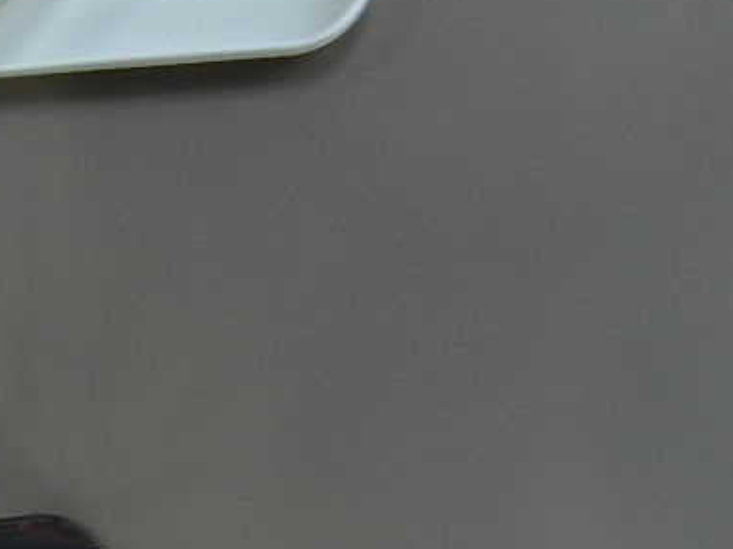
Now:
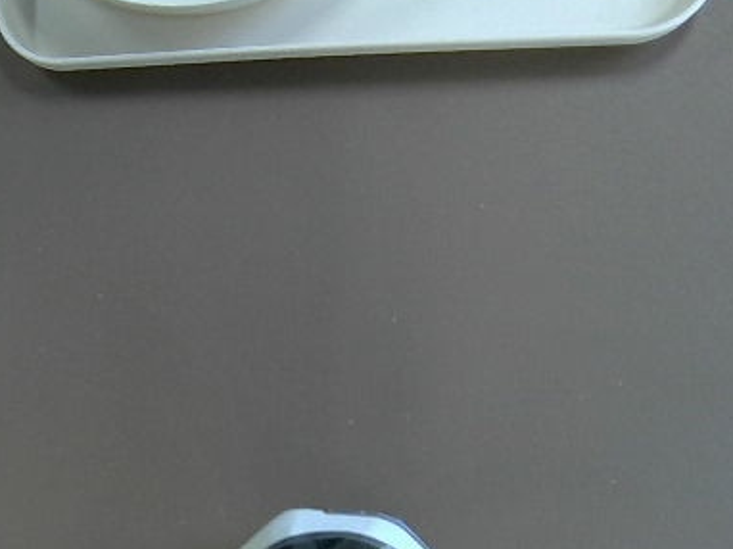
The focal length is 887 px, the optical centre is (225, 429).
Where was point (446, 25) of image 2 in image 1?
[131, 41]
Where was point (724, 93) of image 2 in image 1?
[382, 105]
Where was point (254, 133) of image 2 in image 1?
out of view
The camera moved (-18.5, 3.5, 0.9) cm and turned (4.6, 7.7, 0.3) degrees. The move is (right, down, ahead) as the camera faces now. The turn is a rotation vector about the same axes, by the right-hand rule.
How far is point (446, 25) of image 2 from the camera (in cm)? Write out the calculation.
Match in image 1: (131, 41)
Lens distortion: small
With the camera's turn undone = (131, 41) rotated by (-4.6, -7.7, -0.3) degrees = (11, 116)
Parallax in x = 11 - 446 = -435 px
Pixels from centre = 11 - 225 = -214 px
Depth = (focal length * move right - pixels from centre * move ahead) / parallax = (887 * (-18.5) - (-214) * 0.9) / (-435) = (-16409.5 - (-192.6)) / (-435) = -16216.9 / (-435) = 37.3 cm
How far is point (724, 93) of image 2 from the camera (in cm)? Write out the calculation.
Match in image 1: (382, 105)
Lens distortion: small
With the camera's turn undone = (382, 105) rotated by (-4.6, -7.7, -0.3) degrees = (257, 187)
Parallax in x = 257 - 724 = -467 px
Pixels from centre = 257 - 225 = 32 px
Depth = (focal length * move right - pixels from centre * move ahead) / parallax = (887 * (-18.5) - 32 * 0.9) / (-467) = (-16409.5 - 28.8) / (-467) = -16438.3 / (-467) = 35.2 cm
